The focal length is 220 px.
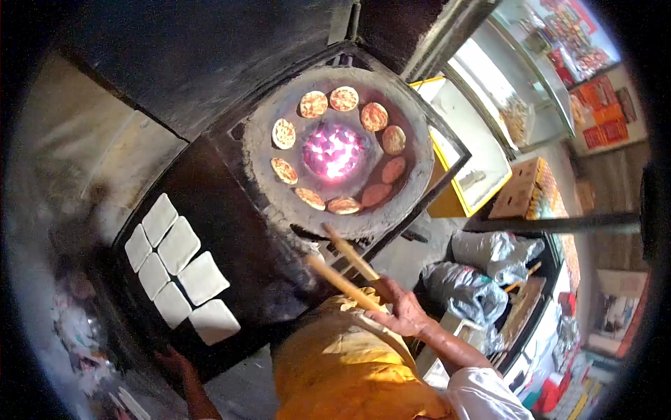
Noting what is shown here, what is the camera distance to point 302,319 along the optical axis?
1.678 feet

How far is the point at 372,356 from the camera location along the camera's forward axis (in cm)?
33.3

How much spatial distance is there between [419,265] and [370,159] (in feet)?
2.94

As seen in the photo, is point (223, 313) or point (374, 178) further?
point (374, 178)

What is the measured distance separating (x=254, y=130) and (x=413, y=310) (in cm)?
63.1

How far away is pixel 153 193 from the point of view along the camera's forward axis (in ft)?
1.73

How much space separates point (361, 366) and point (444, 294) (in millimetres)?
933

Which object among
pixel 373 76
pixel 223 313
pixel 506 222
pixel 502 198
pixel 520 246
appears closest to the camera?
pixel 223 313

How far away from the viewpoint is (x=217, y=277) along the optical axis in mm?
499

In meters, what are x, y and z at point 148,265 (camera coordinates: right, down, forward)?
(-0.575, 0.166, 0.481)

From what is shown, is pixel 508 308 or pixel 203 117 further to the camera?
pixel 508 308

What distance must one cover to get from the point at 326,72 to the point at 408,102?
28.8 centimetres

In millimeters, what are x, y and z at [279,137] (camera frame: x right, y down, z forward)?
(-164, -244, 654)

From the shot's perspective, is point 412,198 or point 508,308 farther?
point 508,308

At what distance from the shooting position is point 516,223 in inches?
35.73

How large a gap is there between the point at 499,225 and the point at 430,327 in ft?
3.49

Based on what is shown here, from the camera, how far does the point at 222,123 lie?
56.7cm

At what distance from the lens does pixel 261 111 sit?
589 mm

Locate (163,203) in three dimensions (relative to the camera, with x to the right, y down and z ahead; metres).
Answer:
(-0.517, -0.031, 0.520)

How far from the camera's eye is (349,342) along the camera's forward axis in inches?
14.83

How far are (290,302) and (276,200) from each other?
27.0 centimetres

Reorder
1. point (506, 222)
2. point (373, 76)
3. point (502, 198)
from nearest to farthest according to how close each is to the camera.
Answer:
point (373, 76)
point (506, 222)
point (502, 198)

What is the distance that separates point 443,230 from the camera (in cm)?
131.9
